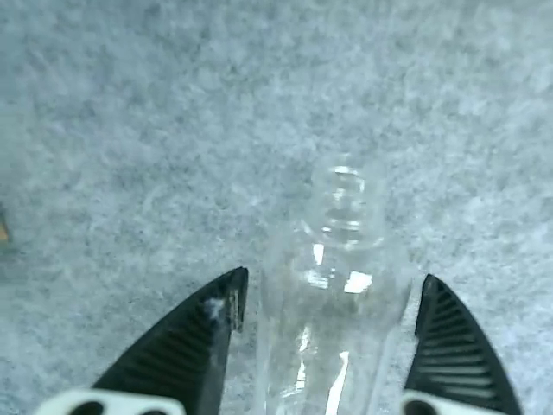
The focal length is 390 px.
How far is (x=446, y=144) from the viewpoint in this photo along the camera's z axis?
11.0cm

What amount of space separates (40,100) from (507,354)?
179 millimetres

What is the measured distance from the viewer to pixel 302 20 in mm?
97

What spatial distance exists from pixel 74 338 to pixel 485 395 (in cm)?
15.1

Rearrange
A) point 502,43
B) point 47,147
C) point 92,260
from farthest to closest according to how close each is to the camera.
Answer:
1. point 92,260
2. point 47,147
3. point 502,43

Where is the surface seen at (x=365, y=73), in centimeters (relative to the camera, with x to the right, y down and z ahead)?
(2.1, -3.5, 10.2)

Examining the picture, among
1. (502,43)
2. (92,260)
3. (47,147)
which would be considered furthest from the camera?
(92,260)

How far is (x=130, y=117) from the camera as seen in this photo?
0.368 feet

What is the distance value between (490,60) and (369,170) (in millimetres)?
41

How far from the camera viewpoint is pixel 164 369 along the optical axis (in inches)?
3.33

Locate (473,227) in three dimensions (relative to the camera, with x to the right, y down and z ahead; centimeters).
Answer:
(5.8, 0.6, 12.1)

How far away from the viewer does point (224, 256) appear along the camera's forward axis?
0.438 ft

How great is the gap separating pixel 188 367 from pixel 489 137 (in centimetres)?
9.7

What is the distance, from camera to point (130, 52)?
0.104 metres

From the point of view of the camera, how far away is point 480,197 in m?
0.116

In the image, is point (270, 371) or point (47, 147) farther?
point (270, 371)

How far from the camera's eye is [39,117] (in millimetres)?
114

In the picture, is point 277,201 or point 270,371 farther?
point 270,371

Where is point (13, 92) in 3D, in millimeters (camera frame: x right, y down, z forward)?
(-78, -33, 111)

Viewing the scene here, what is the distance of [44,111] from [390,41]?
0.323ft

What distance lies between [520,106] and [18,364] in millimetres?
214

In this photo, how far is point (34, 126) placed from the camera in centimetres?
11.5

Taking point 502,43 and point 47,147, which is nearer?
point 502,43
